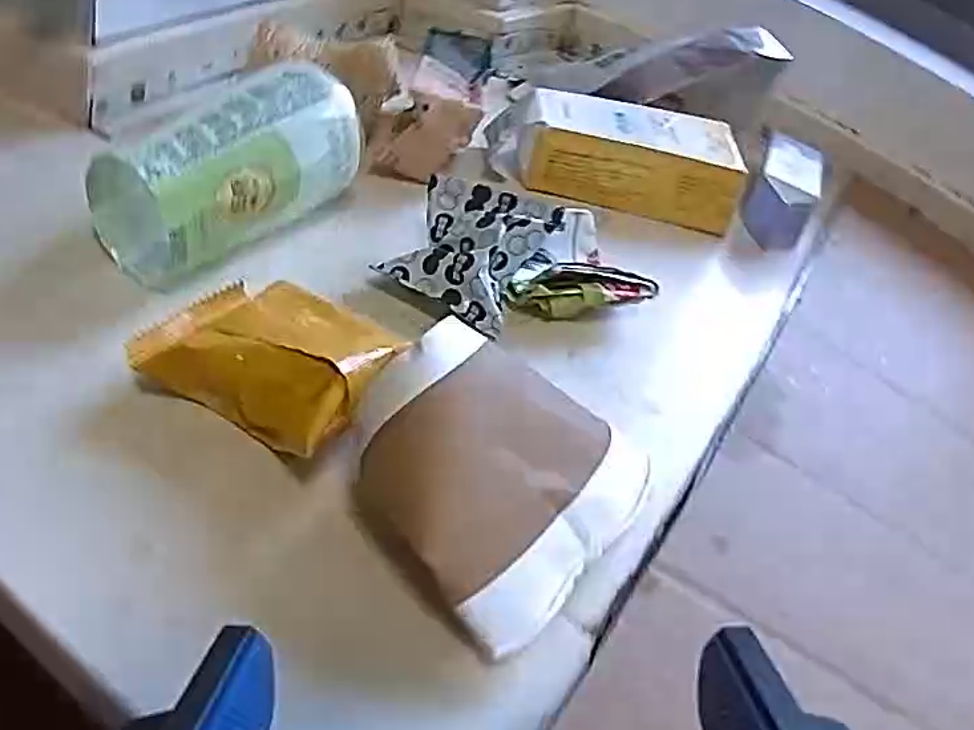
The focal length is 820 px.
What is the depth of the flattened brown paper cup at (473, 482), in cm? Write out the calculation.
Actual size ≈ 7.4 cm
Edges: (388, 414), (586, 573)
Apparent size = sqrt((586 - 388)^2 + (573 - 414)^2) = 254 px
Depth = focal length * actual size / apparent size = 820 * 7.4 / 254 = 23.9 cm
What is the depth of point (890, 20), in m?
0.556
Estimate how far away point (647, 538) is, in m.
0.269
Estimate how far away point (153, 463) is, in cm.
24.3
